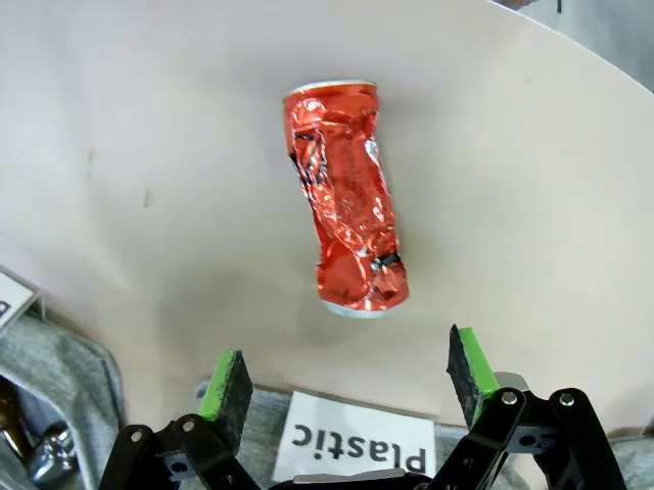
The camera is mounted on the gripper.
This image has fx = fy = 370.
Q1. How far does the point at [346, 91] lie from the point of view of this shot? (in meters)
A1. 0.165 meters

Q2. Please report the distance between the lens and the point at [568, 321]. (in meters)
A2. 0.237 meters

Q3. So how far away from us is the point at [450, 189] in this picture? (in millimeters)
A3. 220 millimeters

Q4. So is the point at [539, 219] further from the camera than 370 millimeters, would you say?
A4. no

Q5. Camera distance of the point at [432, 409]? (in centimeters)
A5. 25.9 centimeters

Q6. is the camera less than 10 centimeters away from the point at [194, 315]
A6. no

